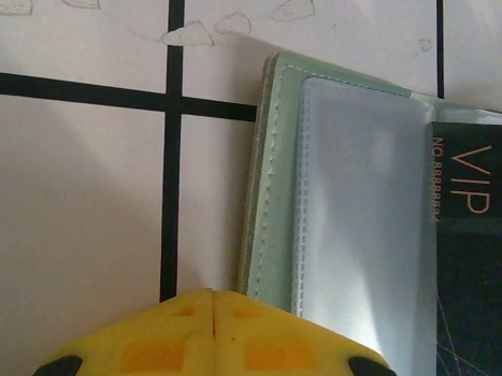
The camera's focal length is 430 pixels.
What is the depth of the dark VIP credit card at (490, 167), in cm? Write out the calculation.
True span ≈ 2.6 cm
Edge pixels: (490, 125), (490, 217)
Span in the image = 217 − 125 = 92 px
Distance from the camera = focal length × true span ÷ span in the image = 430 × 2.6 ÷ 92 = 12.2 cm
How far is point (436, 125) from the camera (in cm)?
12.5
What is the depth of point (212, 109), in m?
0.10
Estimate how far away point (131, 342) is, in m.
0.07
